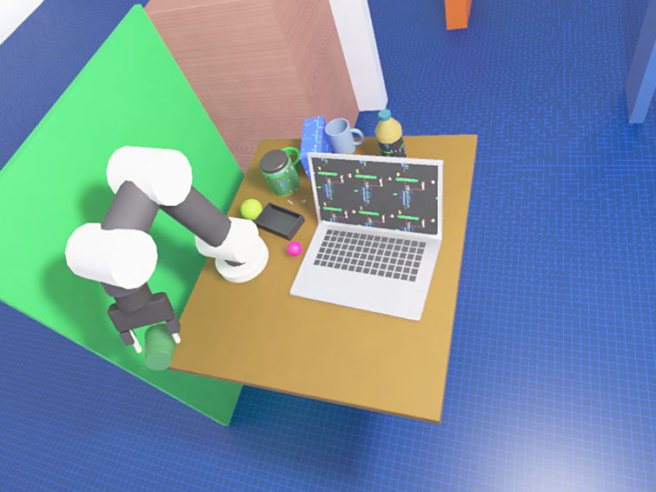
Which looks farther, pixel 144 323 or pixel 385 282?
pixel 385 282

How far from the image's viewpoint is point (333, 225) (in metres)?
1.224

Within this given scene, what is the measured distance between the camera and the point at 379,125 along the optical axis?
119.3 cm

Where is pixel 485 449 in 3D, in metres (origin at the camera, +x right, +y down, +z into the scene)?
(0.502, 0.650, 1.474)

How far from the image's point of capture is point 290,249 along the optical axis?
1.187 metres

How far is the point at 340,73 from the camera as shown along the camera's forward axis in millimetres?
2260

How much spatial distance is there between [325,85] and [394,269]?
128.2cm

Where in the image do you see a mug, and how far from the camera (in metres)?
[342, 139], 1.322 metres

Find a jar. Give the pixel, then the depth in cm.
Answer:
[280,172], 127.4 cm

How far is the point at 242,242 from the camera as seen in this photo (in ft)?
3.724

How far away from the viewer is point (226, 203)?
164.6cm

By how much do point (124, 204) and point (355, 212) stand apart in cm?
54.6

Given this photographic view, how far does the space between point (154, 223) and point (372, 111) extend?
1.581 metres

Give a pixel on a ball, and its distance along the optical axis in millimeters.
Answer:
(294, 249), 1185 millimeters

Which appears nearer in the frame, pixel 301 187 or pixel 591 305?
pixel 301 187

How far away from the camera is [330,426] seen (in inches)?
64.85

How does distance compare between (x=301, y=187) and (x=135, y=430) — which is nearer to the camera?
(x=301, y=187)

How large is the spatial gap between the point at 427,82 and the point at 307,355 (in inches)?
78.36

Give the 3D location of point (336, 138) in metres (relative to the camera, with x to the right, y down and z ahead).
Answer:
(0.025, -0.305, 1.317)

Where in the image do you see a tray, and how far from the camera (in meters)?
(279,221), 1.297 meters

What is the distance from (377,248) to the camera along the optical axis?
3.755 ft
